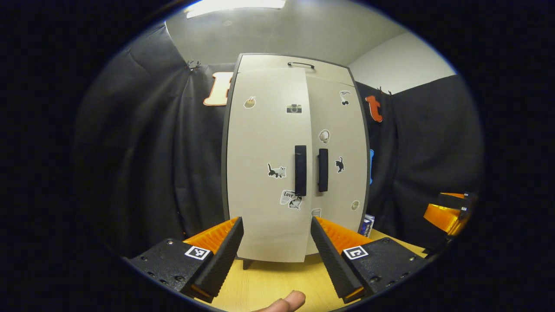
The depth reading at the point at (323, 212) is 0.395 metres.
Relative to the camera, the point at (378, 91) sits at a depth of 0.791 metres.
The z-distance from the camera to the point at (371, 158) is 0.816 metres.
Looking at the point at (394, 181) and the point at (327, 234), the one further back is the point at (394, 181).
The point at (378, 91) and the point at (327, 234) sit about 1.275 metres from each other.
